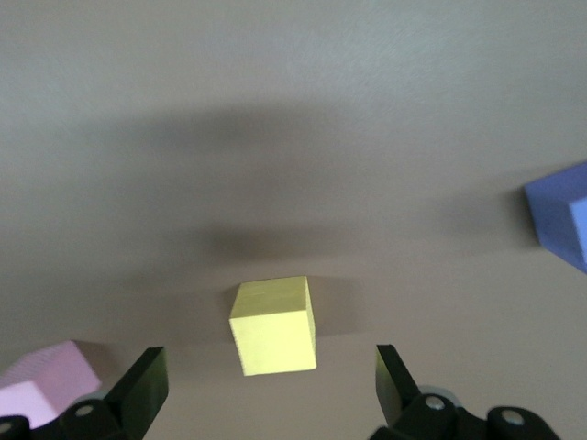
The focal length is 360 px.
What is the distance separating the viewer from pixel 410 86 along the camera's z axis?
0.890 ft

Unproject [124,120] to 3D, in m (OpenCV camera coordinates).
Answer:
(-0.142, -0.084, 0.292)

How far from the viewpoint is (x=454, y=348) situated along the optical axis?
0.354 meters

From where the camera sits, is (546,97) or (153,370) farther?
(546,97)

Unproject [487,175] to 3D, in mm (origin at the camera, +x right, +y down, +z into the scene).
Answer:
(159, -38, 292)

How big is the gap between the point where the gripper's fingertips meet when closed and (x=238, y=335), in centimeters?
13.6

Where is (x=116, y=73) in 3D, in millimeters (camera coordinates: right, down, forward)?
(-142, -117, 279)

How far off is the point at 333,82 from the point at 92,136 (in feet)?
0.675

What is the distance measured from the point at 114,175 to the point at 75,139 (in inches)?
1.65

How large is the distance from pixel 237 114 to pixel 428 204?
0.582ft

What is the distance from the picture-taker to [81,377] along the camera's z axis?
14.54 inches

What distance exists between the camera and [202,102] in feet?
0.930

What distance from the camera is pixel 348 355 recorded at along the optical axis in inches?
14.34

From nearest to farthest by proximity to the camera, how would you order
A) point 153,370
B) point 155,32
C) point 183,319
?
point 153,370 < point 155,32 < point 183,319

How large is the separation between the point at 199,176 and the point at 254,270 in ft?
0.330

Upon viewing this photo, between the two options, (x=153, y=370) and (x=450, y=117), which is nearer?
(x=153, y=370)

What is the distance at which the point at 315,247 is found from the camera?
1.059 ft

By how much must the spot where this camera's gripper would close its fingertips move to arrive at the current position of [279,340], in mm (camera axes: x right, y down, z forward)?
(-3, 38, 126)

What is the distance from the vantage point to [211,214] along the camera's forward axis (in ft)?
1.040

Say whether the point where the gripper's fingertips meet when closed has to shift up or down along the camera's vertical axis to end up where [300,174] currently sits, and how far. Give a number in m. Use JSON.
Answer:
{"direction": "up", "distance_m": 0.099}

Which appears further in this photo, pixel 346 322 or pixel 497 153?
pixel 346 322

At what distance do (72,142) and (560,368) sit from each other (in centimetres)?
51.0

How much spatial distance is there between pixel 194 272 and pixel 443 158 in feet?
0.802

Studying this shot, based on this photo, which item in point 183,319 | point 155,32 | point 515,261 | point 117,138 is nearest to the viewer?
point 155,32

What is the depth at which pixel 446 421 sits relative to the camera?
0.316 feet

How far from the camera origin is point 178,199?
0.314 metres

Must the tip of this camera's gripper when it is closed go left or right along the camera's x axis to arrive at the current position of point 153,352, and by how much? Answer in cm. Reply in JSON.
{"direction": "left", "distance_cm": 4.6}
